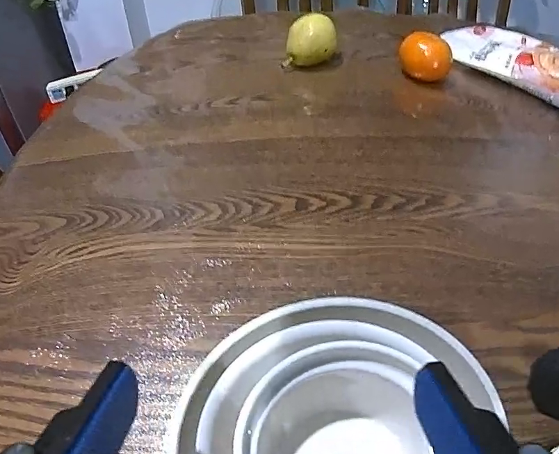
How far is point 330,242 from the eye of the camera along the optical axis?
0.962 ft

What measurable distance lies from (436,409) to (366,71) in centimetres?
42.7

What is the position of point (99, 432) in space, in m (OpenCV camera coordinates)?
(-0.042, 0.047, 0.084)

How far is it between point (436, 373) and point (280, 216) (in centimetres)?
21.5

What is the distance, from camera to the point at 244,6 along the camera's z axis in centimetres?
110.4

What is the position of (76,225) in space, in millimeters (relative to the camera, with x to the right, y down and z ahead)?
(-163, -3, 316)

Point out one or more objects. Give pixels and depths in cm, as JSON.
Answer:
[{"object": "pear", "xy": [311, 39], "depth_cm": 43.4}, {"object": "round wooden table", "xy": [350, 219], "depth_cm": 30.7}, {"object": "snack bag", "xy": [537, 69], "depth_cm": 40.1}]

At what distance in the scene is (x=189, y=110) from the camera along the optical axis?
0.415 metres

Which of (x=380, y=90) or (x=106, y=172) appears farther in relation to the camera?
(x=380, y=90)

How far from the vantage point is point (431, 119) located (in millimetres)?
392

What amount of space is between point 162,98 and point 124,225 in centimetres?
18.6

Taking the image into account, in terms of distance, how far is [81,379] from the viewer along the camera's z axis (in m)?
0.229

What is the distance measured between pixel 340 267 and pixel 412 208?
80 mm

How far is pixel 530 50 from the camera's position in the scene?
42.4cm

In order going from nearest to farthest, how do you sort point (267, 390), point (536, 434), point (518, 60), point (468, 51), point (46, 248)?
point (267, 390), point (536, 434), point (46, 248), point (518, 60), point (468, 51)

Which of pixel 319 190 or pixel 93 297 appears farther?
pixel 319 190

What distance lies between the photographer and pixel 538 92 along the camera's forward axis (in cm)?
41.0

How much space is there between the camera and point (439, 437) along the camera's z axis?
92mm
